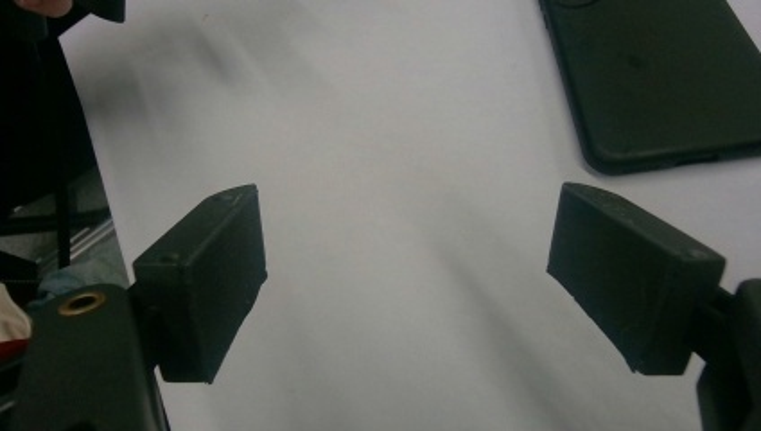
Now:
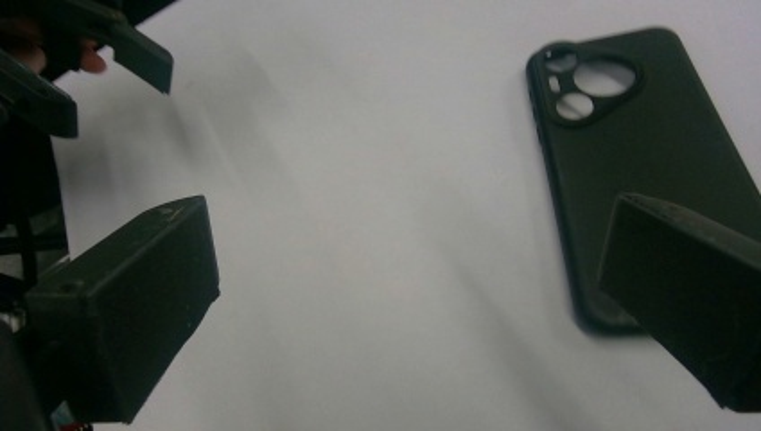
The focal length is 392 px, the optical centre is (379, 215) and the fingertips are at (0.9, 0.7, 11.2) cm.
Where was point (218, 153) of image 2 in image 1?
[252, 74]
